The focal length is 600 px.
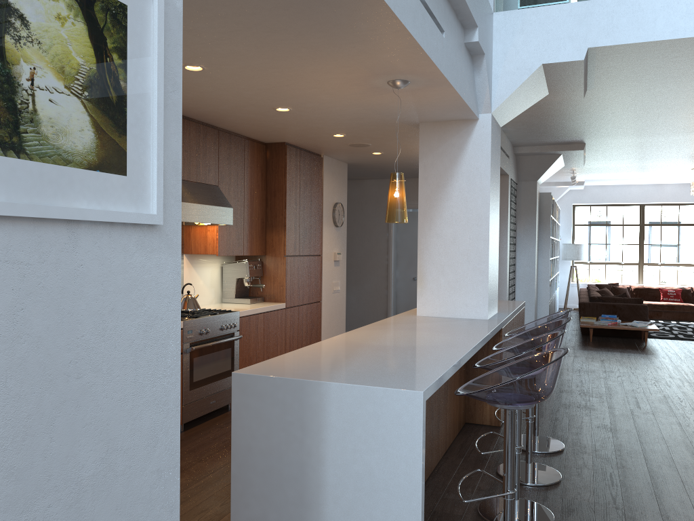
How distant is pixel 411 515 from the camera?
2459 millimetres

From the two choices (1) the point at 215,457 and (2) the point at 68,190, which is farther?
(1) the point at 215,457

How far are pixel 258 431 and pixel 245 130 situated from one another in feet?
11.4

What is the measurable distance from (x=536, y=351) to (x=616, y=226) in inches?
511

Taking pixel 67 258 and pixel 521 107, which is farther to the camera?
pixel 521 107

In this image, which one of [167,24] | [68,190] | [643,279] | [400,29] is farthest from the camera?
[643,279]

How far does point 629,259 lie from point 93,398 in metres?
15.3

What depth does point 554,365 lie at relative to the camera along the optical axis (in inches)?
96.7

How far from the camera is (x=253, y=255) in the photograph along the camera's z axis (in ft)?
19.6

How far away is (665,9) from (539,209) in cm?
608

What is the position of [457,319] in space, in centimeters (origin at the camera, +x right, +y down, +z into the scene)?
(89, 48, 488)

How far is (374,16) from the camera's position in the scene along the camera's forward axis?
276 centimetres

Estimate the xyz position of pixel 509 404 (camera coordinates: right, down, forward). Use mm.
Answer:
(672, 594, 2480)

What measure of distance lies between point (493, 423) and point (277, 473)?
8.76 feet

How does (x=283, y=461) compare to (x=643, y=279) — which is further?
(x=643, y=279)

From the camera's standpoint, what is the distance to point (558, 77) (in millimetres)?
5112

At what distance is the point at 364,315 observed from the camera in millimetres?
9487

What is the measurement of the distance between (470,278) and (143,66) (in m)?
4.09

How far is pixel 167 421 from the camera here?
128cm

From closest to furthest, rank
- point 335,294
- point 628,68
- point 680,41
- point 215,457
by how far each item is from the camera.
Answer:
1. point 215,457
2. point 680,41
3. point 628,68
4. point 335,294

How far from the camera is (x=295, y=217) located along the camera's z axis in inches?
249

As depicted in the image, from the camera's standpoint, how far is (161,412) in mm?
1259

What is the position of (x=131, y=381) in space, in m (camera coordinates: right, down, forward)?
(-0.42, 0.24, 1.17)
